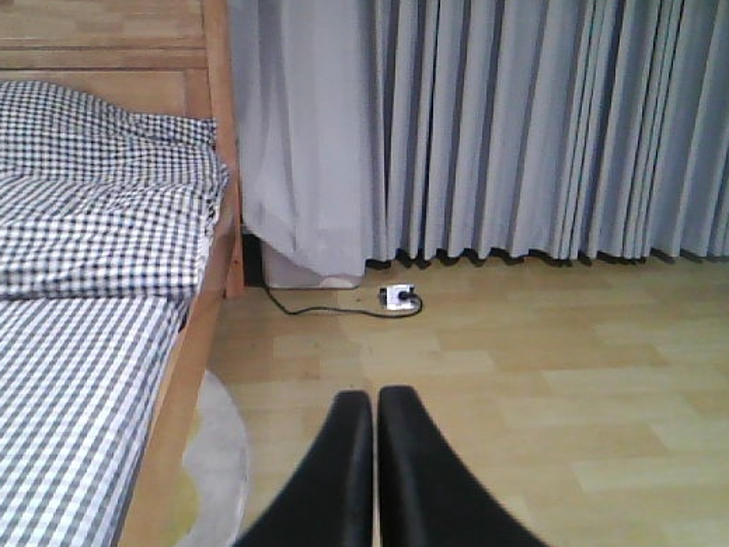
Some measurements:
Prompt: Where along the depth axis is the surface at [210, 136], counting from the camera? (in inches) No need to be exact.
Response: Maybe 81 in.

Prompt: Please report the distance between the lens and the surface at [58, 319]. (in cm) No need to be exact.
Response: Roughly 114 cm from the viewpoint.

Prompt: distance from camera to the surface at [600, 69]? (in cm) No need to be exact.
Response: Roughly 233 cm.

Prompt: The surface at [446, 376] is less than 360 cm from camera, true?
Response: yes

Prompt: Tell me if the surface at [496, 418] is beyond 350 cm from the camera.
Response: no

